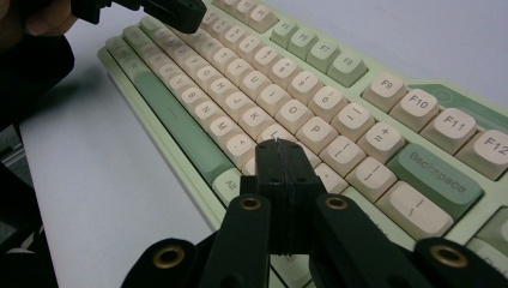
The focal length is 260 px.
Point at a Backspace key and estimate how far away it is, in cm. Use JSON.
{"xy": [434, 179], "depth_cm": 11.8}
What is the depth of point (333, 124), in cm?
14.9
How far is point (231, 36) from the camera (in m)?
0.20
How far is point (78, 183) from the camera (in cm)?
19.6
